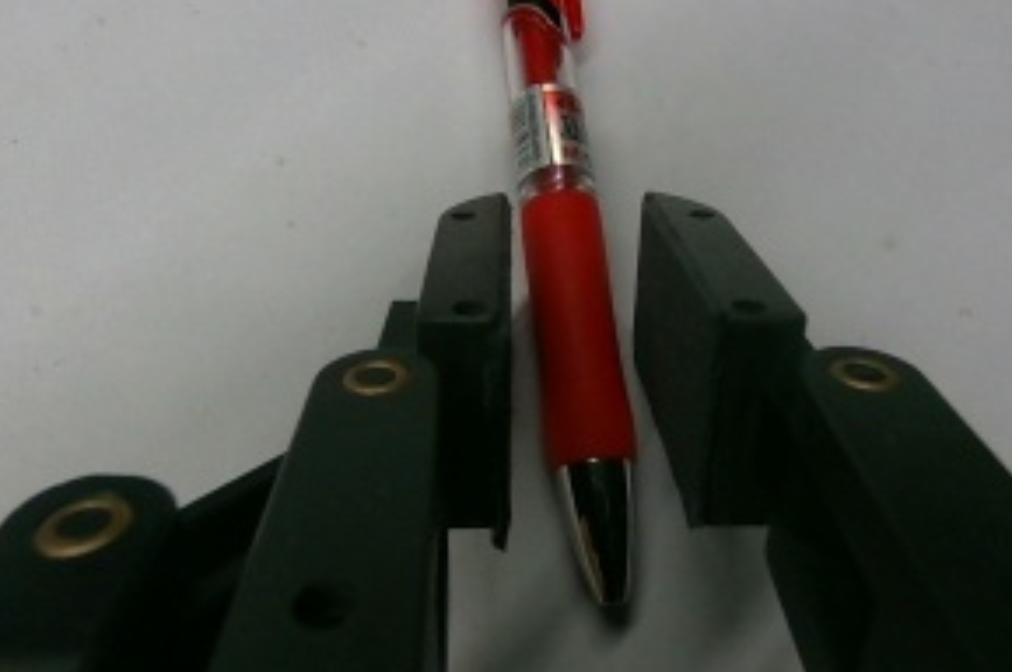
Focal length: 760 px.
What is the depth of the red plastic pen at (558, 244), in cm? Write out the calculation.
Real size ≈ 1.1 cm
Endpoints: (528, 248), (604, 239)
Apparent size = √((604 - 528)² + (248 - 239)²) = 77 px
Depth = focal length × real size / apparent size = 760 × 1.1 / 77 = 10.9 cm
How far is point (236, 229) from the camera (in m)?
0.116
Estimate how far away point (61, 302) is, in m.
0.110
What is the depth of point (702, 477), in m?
0.079
